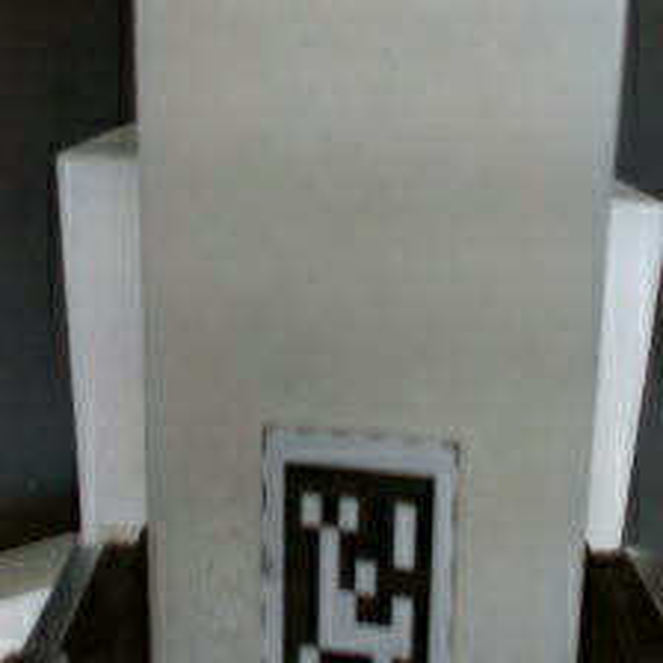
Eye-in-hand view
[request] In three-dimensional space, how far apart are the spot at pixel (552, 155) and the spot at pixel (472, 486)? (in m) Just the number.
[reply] 0.027
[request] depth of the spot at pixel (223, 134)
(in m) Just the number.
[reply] 0.061
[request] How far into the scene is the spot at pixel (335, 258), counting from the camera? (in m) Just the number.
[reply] 0.063
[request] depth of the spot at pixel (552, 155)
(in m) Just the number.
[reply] 0.061
